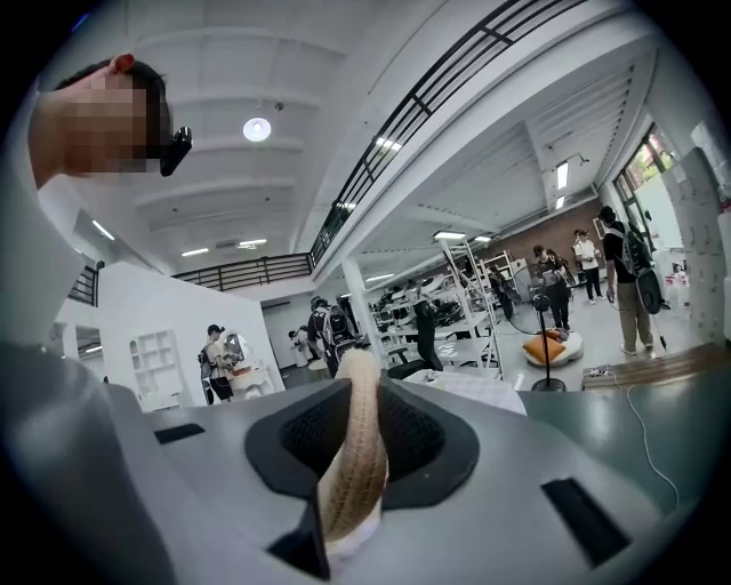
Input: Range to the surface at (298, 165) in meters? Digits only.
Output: 4.4
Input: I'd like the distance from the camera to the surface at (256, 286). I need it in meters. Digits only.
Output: 4.5
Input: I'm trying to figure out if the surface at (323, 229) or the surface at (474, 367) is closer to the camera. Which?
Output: surface at (474, 367)
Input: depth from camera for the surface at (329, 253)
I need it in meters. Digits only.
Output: 3.8
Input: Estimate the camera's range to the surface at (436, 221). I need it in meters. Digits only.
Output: 3.0
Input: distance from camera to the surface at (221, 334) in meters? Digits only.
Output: 2.7
